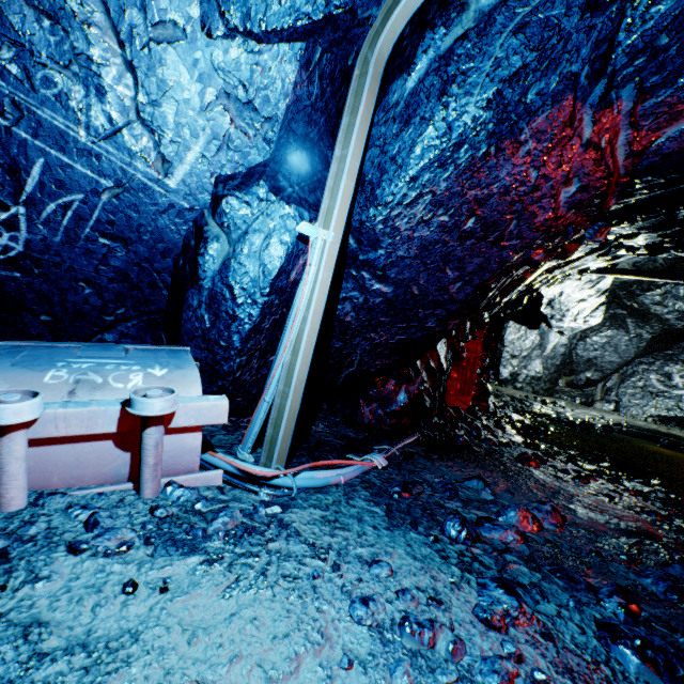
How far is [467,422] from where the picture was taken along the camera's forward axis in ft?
19.8

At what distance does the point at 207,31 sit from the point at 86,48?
2.55 ft

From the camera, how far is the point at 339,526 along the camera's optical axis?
2205 mm

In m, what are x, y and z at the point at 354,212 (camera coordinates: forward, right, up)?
(2.90, 0.10, 1.10)

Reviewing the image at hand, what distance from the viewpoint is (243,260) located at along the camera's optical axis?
9.84ft

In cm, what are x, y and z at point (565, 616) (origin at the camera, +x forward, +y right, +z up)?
(177, 116, -142)

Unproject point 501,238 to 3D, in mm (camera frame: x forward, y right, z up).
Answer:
(3033, 1417, 915)

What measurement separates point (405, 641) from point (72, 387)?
2279 millimetres

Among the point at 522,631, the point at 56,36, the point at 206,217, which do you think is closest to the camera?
the point at 522,631

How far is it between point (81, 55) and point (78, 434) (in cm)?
241

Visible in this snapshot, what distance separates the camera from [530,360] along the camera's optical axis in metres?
14.5

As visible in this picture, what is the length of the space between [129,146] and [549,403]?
13472mm

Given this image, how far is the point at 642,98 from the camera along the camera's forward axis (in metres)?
2.29

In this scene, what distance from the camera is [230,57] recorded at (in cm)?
243

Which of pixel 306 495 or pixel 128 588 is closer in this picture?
pixel 128 588

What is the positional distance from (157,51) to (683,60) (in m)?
3.33

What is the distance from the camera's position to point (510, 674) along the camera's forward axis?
52.4 inches

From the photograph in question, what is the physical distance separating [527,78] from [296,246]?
1987mm

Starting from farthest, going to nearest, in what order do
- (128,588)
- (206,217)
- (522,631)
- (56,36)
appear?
(206,217)
(56,36)
(522,631)
(128,588)

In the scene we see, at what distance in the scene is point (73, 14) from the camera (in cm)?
208

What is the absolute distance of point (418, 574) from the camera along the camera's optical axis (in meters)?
1.87

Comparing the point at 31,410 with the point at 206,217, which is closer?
the point at 31,410

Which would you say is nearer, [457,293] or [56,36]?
[56,36]
